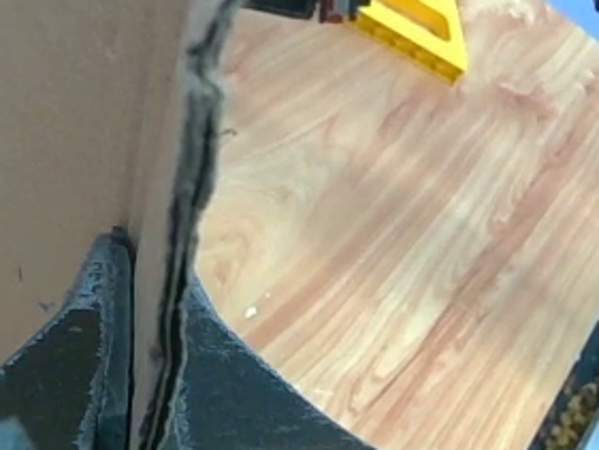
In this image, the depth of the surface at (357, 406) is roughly 43.7 centimetres.
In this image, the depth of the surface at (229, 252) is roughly 45.7 centimetres.
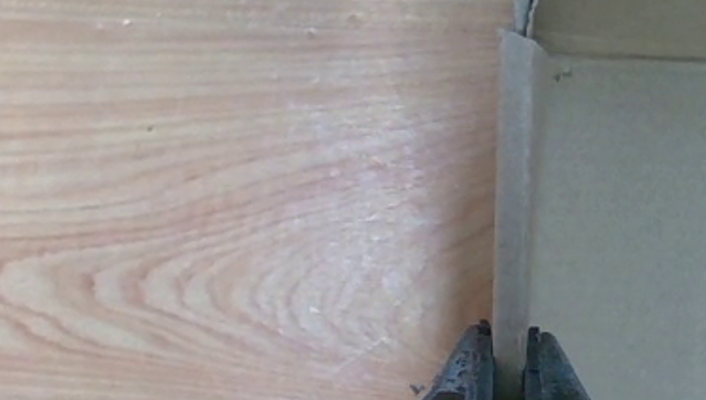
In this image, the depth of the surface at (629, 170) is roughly 17.1 centimetres.
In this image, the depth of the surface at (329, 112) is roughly 18.3 centimetres.
